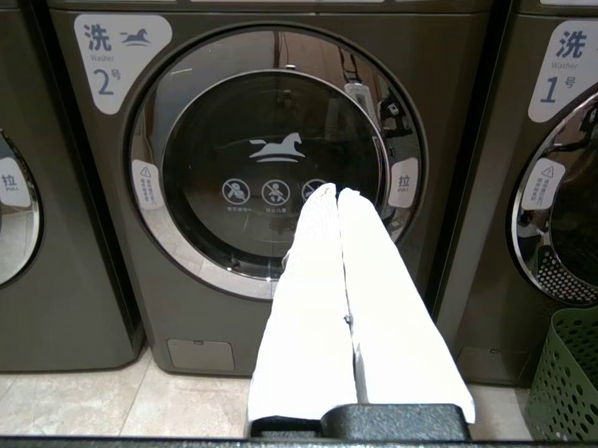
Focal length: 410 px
how much behind pixel <81, 182> is pixel <179, 389>
I need it in millimetres. No need to be exact.
=> 246 millimeters
Distance to pixel <131, 378> exceeds distance to pixel <572, 112> by how much? I need it in millimetres. No need to be exact.
=> 404 millimeters
Give me the range from the camera to pixel <573, 195>. I need it in millimetres. No need to be exact.
=> 726 millimeters
Measure the straight-line distance from pixel <131, 378> to pixel <573, 195>. I need it in millimetres. No need to be exact.
=> 1078 millimeters
Which is closest to the camera between pixel <570, 356> and pixel <536, 387>?
=> pixel <570, 356>
How distant is pixel <81, 182> from pixel <570, 356>? I need it in millimetres. No need to be exact.
=> 971 millimeters
